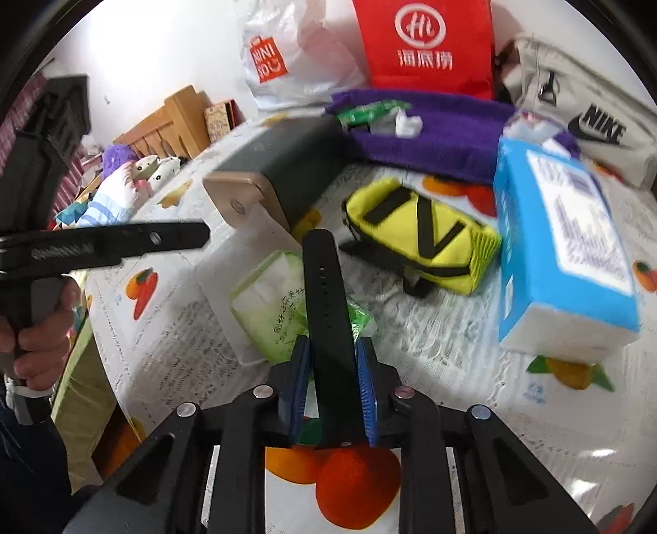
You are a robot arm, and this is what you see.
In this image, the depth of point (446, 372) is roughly 12 centimeters.
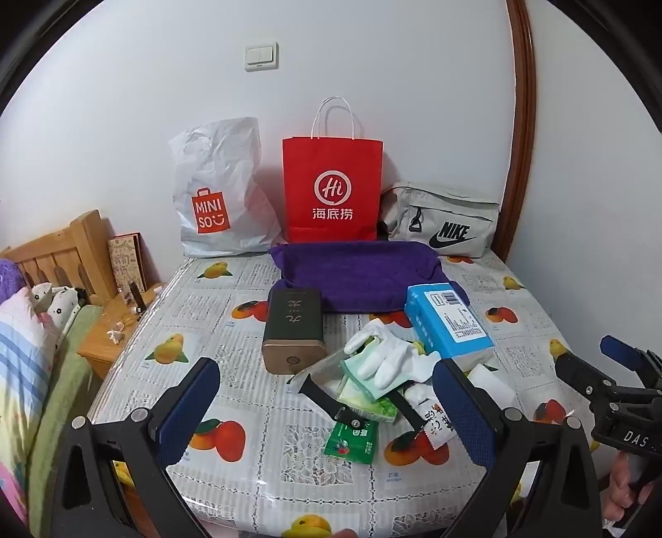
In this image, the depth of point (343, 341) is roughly 39 centimeters.
